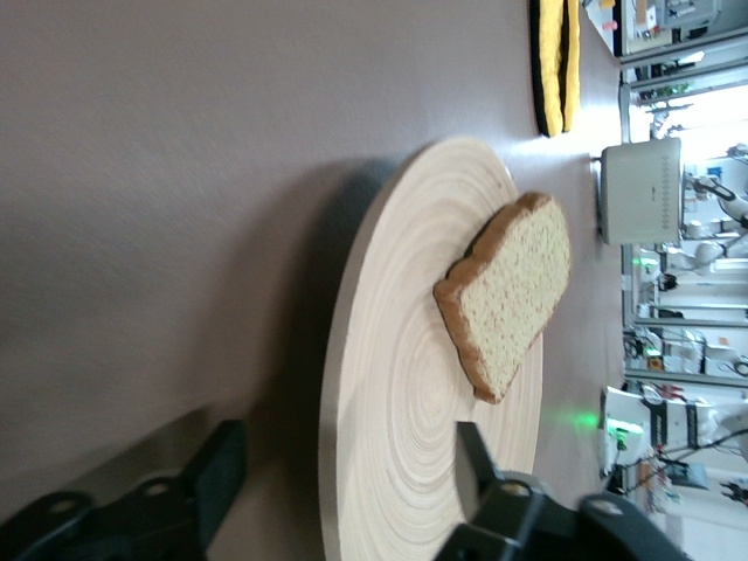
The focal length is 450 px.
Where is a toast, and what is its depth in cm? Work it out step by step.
Position in the image: (511, 293)
Edges: (459, 358), (553, 198)
Size in pixels = sqrt((553 - 459)**2 + (358 - 198)**2) = 186 px
Physical size ~ 14.2 cm
Distance from the camera = focal length * physical size / size in pixels = 450 * 14.2 / 186 = 34.4 cm
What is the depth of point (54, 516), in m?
0.098
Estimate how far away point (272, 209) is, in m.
0.195
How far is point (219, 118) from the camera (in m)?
0.171
